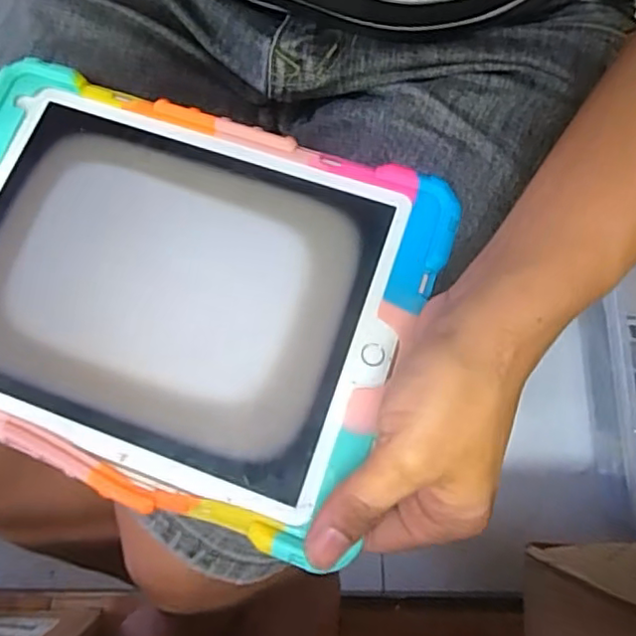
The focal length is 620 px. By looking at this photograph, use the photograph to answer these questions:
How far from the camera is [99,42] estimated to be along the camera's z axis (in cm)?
34.6

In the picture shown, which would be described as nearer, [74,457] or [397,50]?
[74,457]

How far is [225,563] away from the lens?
1.015ft

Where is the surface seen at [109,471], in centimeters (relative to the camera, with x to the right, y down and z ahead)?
(-9.2, 6.6, 27.9)

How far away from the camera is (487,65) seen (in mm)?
332

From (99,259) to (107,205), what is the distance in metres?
0.03

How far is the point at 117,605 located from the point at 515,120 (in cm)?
63.6

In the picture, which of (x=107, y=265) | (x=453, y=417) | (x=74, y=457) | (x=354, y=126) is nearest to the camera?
(x=453, y=417)

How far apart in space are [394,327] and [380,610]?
0.52m

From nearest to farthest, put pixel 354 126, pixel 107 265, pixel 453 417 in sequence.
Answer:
pixel 453 417 → pixel 107 265 → pixel 354 126

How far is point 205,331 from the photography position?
30.5cm

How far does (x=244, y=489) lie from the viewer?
27.8 centimetres

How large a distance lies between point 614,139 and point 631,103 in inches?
0.71

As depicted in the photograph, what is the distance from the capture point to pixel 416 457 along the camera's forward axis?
23.6 centimetres

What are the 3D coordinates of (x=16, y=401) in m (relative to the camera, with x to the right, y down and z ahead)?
(-0.140, 0.038, 0.287)

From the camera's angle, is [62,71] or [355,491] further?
[62,71]

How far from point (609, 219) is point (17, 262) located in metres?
0.27

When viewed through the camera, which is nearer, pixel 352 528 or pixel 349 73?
pixel 352 528

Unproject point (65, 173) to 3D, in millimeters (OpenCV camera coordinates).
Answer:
(-132, -76, 312)

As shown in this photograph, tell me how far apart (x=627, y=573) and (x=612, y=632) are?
0.196 feet

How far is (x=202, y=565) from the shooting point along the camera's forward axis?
30.6cm

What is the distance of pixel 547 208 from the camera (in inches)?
10.00

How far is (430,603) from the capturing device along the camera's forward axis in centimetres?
71.4
